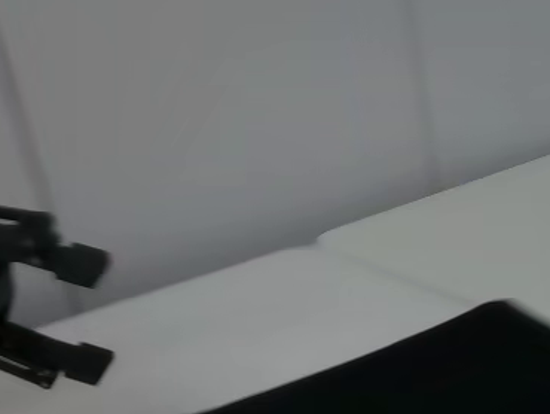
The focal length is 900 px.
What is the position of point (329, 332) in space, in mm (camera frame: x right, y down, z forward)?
(38, 88, 626)

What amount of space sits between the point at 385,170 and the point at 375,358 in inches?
15.26

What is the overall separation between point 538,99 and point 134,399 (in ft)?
1.993

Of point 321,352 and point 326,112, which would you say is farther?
point 326,112

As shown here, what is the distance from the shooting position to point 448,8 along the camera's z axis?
920 millimetres

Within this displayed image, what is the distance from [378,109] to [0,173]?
363 mm

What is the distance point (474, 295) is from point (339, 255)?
0.549 feet

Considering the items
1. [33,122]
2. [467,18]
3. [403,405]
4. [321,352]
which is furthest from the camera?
[467,18]

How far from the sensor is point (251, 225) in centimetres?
86.9

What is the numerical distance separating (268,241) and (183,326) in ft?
0.684

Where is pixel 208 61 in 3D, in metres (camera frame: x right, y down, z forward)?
(-0.059, -0.131, 0.826)

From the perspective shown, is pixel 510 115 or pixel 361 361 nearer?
pixel 361 361

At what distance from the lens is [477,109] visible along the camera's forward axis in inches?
37.67

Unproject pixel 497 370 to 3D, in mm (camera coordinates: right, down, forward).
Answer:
(131, 96, 520)

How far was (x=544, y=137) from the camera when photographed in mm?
1001

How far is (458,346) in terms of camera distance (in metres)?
0.557

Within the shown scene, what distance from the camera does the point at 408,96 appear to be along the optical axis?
0.918 m

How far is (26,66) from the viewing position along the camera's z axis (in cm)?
76.4

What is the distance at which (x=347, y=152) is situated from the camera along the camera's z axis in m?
0.900

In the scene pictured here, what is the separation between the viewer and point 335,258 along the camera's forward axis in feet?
2.560

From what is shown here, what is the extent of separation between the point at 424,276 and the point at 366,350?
0.131 m

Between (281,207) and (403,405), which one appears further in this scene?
(281,207)

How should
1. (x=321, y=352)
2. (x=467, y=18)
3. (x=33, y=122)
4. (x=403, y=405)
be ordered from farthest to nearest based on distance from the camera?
(x=467, y=18)
(x=33, y=122)
(x=321, y=352)
(x=403, y=405)
